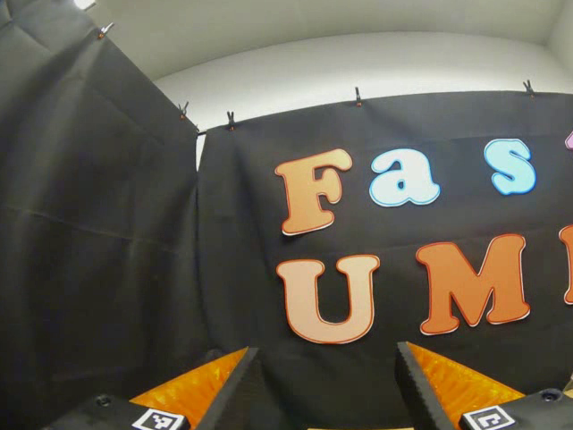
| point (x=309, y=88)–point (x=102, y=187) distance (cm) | 178.7 |
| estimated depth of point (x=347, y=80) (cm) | 189.9 |
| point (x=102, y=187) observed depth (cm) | 62.5 |
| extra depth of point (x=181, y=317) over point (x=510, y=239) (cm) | 14.9 |
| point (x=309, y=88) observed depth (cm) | 196.6 |
